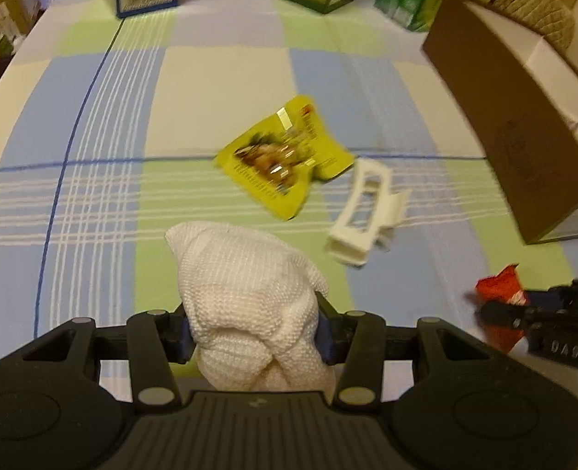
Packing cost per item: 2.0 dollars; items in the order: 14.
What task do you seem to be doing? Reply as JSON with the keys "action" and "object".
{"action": "grasping", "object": "crumpled white item"}

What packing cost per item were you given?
The packing cost per item is 2.0 dollars.

Which is closer: pixel <188, 280>, pixel <325, 184>?
Pixel <188, 280>

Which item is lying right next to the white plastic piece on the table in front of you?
The yellow packet is lying next to the white plastic piece.

From the camera, how far is the white cloth at <247, 286> (centimeters)?
~11.9 centimetres

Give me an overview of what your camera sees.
A table is covered with a blue, green and cream patterned cloth, and a crumpled white item sits between black gripper fingers in the foreground. Beyond it are a yellow packet and a white plastic piece, with a brown box towards the upper right. A small red item is by another black mechanical part at the right edge, and a few partly visible items are along the top.

The white cloth at <247, 286> and pixel <188, 280>: distance (centimeters)?
~2.3 centimetres

